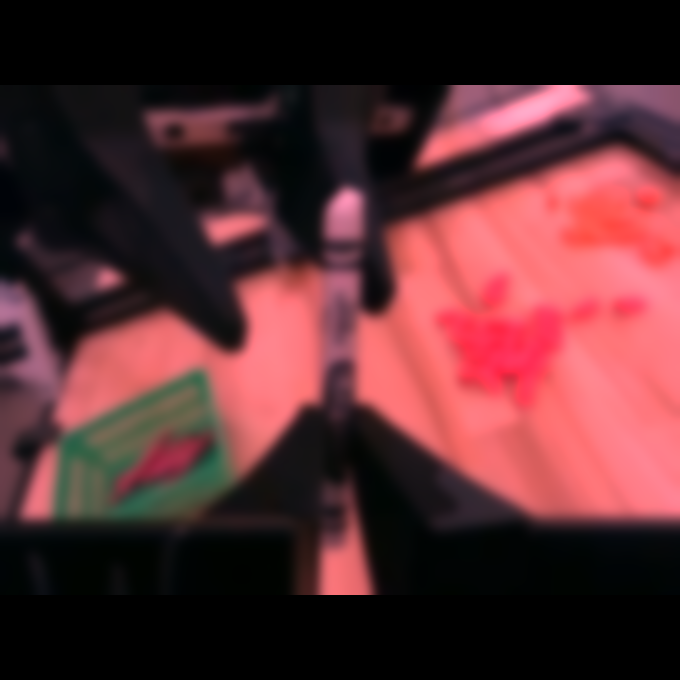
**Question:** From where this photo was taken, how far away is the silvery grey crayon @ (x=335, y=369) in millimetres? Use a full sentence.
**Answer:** The camera sees the silvery grey crayon @ (x=335, y=369) at a depth of 97 mm.

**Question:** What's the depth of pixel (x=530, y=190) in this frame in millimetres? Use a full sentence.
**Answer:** Pixel (x=530, y=190) sits 546 mm from the camera.

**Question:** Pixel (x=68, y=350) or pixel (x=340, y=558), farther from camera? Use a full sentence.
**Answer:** In terms of distance to the camera, between pixel (x=68, y=350) and pixel (x=340, y=558) the larger belongs to pixel (x=68, y=350).

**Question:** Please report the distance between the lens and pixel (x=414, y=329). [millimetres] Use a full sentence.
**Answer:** Pixel (x=414, y=329) has a depth from the camera of 452 mm.

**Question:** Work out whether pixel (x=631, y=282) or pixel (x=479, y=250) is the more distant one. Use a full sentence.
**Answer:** For pixel (x=631, y=282) versus pixel (x=479, y=250), the deeper object is pixel (x=479, y=250).

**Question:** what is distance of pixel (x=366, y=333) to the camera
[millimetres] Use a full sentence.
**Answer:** Pixel (x=366, y=333) lies at roughly 466 mm from the camera.

